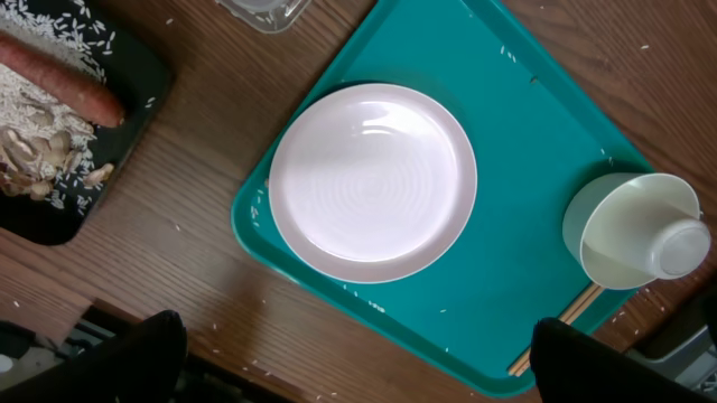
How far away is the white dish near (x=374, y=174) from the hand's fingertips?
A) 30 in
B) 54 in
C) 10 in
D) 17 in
C
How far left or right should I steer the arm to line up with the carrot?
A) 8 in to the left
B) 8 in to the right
A
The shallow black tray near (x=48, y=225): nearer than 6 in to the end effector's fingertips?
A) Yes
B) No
B
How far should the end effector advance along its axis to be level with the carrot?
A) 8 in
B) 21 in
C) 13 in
A
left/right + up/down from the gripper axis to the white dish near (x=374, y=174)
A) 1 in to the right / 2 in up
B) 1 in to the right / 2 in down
B
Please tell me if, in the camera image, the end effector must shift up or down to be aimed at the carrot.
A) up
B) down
A
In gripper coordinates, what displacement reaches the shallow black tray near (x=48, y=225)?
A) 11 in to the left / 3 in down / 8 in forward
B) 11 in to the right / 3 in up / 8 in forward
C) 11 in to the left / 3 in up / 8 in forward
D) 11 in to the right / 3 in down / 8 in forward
A
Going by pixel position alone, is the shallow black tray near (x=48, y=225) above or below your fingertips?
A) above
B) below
A
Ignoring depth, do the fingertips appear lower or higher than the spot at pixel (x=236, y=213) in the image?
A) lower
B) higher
A
